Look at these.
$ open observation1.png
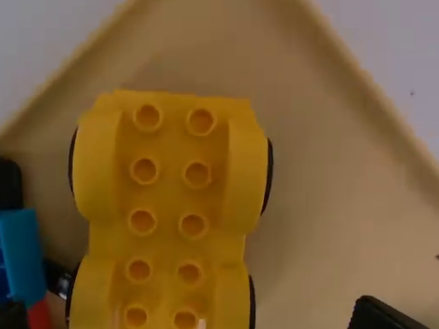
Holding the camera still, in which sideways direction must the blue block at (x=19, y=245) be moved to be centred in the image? Right.
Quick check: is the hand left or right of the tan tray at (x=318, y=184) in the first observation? Left.
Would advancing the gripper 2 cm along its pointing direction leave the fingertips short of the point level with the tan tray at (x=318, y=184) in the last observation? Yep.
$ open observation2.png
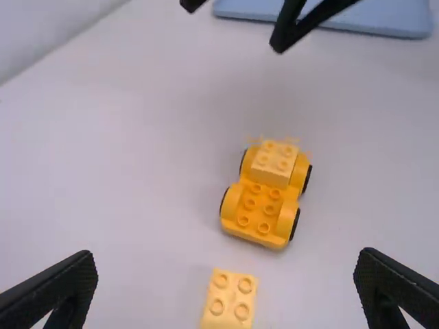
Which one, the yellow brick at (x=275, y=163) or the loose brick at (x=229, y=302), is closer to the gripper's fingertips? The loose brick.
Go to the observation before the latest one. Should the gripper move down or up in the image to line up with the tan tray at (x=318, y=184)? Up.
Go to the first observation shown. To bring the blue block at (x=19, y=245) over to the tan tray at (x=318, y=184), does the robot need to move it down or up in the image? Up.
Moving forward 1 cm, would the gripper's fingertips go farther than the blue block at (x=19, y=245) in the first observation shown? Nope.
